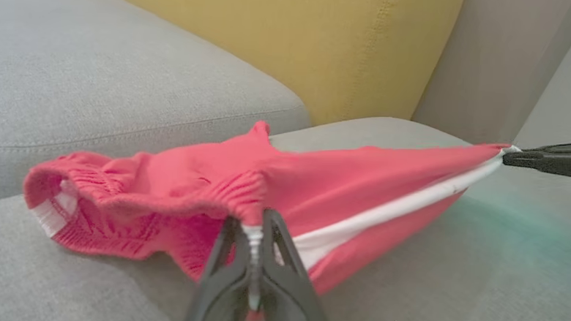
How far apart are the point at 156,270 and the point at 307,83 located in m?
0.59

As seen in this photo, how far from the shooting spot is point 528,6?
2.463ft

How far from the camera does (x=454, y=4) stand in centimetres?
76.6

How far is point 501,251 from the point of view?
30.3 centimetres

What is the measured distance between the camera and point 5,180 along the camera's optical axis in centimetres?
34.8

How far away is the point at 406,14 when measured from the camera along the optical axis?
665 mm

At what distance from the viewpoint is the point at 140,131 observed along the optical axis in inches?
17.51

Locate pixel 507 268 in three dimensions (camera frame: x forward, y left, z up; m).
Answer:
(0.284, -0.172, -0.085)

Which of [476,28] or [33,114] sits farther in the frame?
[476,28]

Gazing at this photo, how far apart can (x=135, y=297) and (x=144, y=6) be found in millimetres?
1172

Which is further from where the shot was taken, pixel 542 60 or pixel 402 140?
pixel 542 60

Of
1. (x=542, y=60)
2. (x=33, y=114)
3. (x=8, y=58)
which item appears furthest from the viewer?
(x=542, y=60)

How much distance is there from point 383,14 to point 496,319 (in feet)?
1.79

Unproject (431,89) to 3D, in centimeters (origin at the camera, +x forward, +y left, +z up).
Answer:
(89.2, -34.1, 16.4)

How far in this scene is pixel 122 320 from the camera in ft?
0.54

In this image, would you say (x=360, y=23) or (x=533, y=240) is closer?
(x=533, y=240)

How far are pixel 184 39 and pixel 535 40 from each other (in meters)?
0.70

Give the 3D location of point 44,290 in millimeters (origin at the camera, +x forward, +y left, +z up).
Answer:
(169, 126, -68)

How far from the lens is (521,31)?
766 mm

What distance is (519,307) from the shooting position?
247 millimetres

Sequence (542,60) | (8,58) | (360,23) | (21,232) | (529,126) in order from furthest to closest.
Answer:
(529,126)
(542,60)
(360,23)
(8,58)
(21,232)

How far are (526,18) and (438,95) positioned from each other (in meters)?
0.22

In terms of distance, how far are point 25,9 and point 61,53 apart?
27.1cm
